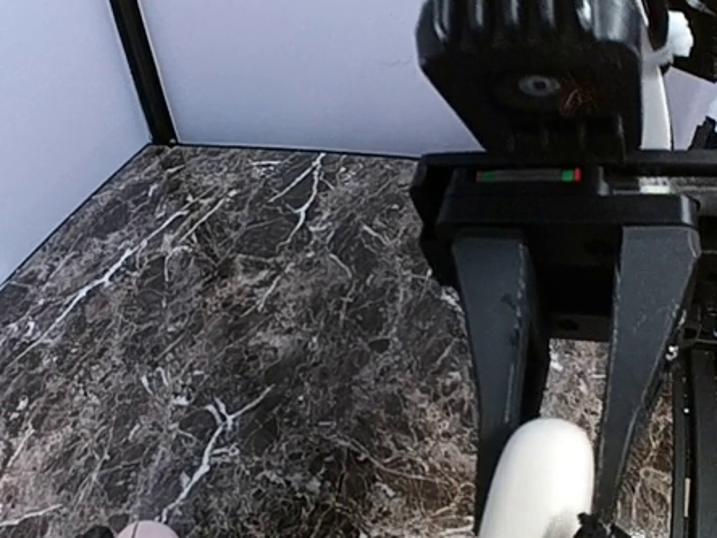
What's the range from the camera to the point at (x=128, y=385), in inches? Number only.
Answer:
17.5
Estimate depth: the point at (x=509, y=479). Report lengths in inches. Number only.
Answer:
4.3
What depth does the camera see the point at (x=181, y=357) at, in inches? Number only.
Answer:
18.2
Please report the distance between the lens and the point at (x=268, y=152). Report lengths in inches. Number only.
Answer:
28.4
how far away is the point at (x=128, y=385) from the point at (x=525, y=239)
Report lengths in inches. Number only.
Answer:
16.0
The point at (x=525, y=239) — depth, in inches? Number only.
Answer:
5.4
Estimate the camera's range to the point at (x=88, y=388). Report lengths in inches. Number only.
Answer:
17.5
